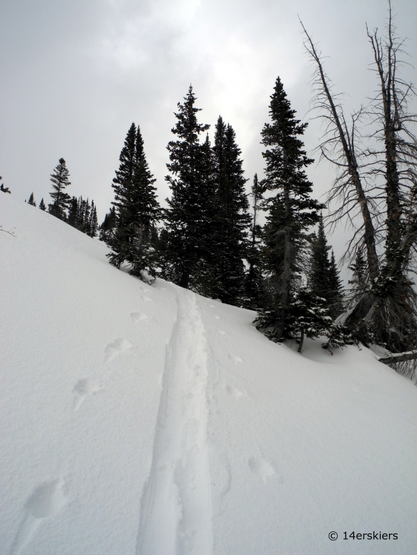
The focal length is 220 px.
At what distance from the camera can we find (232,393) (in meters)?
3.66

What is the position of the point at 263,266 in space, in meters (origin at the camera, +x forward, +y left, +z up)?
(10.11, -2.55, 0.50)

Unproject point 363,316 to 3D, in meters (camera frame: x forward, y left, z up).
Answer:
(8.89, -6.31, -1.57)

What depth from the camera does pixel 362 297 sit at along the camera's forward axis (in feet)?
26.8

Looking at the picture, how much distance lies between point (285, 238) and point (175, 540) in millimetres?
9276

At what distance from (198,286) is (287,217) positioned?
7093mm

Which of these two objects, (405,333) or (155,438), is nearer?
(155,438)

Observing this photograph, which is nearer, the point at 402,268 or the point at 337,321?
the point at 402,268

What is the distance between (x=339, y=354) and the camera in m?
8.01

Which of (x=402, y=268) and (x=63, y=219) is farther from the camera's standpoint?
(x=63, y=219)

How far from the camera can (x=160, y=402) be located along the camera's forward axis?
9.64ft

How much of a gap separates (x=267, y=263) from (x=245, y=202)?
10.7 m

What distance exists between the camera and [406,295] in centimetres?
768

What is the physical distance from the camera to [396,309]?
782 cm

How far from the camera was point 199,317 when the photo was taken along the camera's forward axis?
7.73m

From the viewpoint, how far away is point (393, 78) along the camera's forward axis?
8781 mm

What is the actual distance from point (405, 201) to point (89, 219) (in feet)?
239

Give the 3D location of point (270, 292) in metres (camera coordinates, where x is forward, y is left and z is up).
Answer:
(9.59, -2.73, -0.65)

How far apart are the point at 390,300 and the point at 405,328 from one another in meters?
1.14

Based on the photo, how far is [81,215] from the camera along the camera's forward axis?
61.4 metres

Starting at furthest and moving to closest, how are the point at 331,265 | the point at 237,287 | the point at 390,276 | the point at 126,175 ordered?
the point at 331,265
the point at 126,175
the point at 237,287
the point at 390,276

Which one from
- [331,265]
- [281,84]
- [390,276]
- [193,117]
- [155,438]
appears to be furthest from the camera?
[331,265]

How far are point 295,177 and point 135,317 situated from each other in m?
8.74
